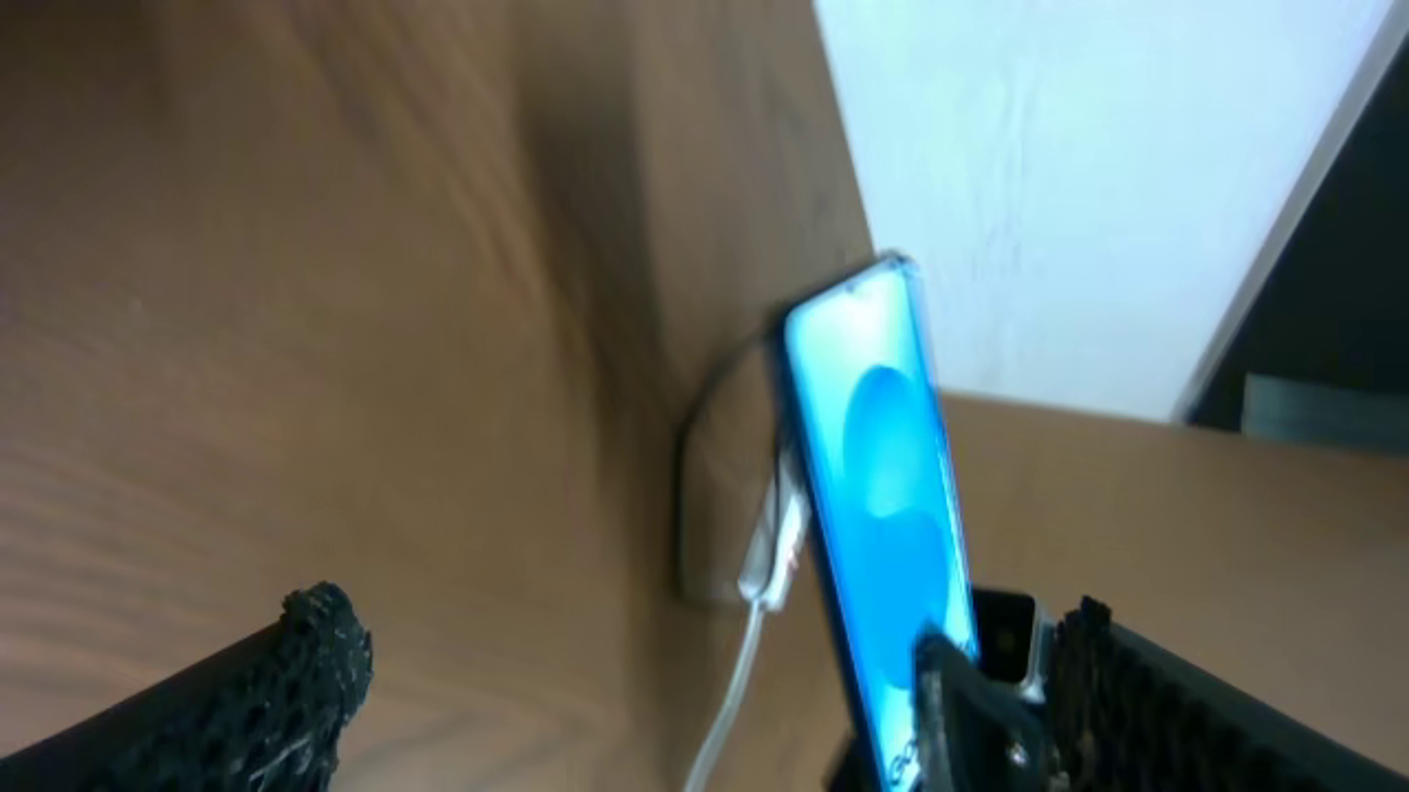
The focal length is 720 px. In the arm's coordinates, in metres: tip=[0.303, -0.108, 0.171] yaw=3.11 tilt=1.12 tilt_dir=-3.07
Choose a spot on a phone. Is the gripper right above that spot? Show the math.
Phone: at (859, 392)
Where the gripper would land: (13, 410)
Offset right in the picture ≈ 0.122 m
Offset up in the picture ≈ -0.005 m (as if seen from straight overhead; perspective puts the point's pixel above the landing spot)
Picture right, in the arm's axes = (cos(yaw), sin(yaw)) = (cos(3.11), sin(3.11)) = (-1.000, 0.032)
Picture up, in the arm's axes = (-sin(yaw), cos(yaw)) = (-0.032, -1.000)
Move = offset right × picture right + offset up × picture up = 0.122 × (-1.000, 0.032) + (-0.005) × (-0.032, -1.000) = (-0.122, 0.009) m
Target = tip + move = (0.303, -0.108) + (-0.122, 0.009) = (0.181, -0.099) m
Distance to move = √((-0.122)² + 0.009²) = 0.122 m
Lined up (within 0.02 m)? 0.122 ≥ 0.02, so no
